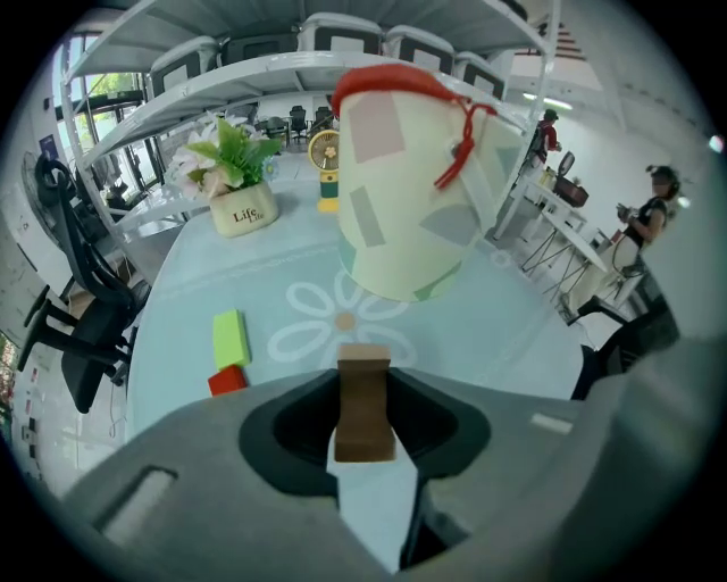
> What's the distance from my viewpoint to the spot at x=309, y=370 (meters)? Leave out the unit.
0.142
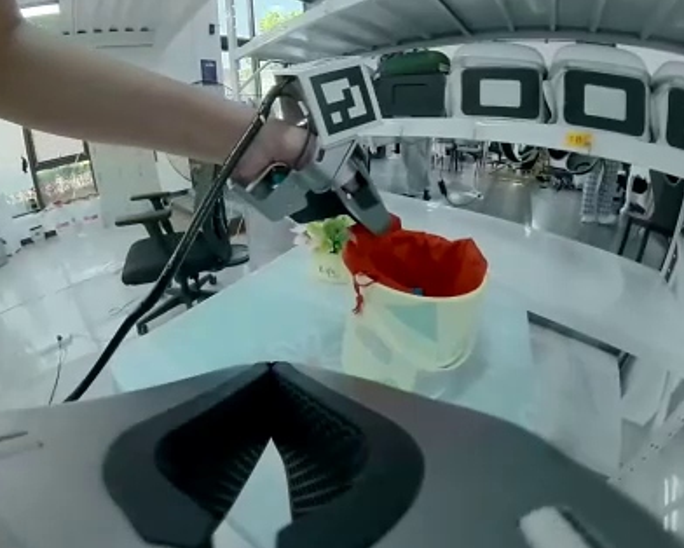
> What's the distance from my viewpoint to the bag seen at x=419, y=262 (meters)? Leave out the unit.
0.431
